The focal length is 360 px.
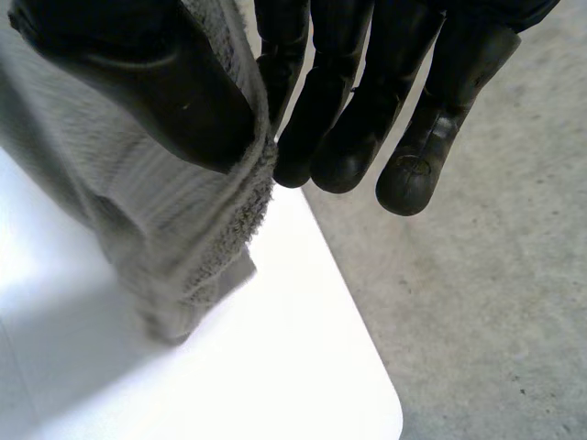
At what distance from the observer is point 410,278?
65.4 centimetres

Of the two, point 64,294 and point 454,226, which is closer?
point 64,294

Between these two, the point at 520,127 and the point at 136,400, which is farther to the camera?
the point at 520,127

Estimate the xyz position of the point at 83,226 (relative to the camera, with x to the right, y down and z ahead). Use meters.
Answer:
(-0.187, 0.009, 0.325)

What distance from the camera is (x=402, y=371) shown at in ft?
2.243

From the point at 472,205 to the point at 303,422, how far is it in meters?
0.419

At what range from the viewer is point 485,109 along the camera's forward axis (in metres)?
0.562

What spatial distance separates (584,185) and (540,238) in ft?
0.310

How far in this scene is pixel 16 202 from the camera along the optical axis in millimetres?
294

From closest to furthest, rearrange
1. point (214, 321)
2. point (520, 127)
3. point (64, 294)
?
point (64, 294), point (214, 321), point (520, 127)

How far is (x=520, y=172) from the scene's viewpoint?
550 mm

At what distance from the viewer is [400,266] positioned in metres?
0.661

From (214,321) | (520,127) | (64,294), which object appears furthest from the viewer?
(520,127)

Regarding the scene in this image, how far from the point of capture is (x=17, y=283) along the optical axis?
0.899 feet

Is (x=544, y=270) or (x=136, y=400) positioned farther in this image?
(x=544, y=270)

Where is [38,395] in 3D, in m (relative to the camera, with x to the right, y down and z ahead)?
(-0.182, 0.129, 0.259)

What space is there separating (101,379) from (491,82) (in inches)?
24.93

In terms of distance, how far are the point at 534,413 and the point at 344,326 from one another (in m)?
0.331

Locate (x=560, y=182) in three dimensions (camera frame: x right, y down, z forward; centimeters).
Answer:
(39.9, -5.0, 52.7)

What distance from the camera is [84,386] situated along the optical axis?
282 mm

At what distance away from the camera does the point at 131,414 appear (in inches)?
11.82

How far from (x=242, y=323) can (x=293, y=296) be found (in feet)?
0.424

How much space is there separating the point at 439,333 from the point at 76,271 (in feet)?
1.909
